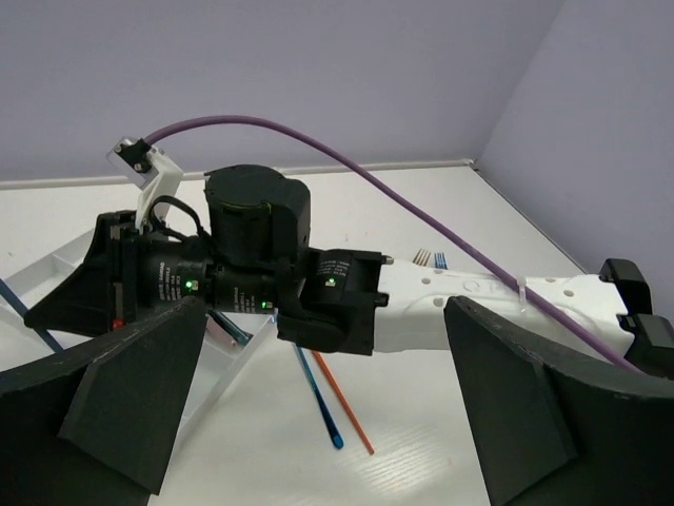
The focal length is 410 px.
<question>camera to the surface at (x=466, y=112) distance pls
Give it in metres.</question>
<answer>0.939 m</answer>
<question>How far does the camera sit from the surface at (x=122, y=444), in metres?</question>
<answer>0.095 m</answer>
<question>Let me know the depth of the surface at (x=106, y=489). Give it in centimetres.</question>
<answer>8.9 cm</answer>
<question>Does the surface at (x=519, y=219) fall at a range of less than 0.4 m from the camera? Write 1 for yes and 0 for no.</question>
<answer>0</answer>
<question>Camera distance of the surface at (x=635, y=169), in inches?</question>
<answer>29.8 in</answer>
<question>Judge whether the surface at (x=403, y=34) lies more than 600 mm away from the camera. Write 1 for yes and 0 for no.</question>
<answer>1</answer>
